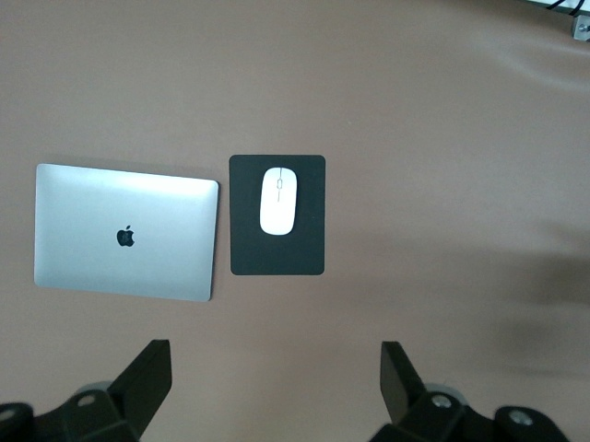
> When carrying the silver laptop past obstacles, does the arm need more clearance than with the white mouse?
yes
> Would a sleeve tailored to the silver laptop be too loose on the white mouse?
yes
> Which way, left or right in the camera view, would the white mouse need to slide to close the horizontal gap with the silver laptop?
left
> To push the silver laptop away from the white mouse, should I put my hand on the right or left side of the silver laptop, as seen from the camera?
right
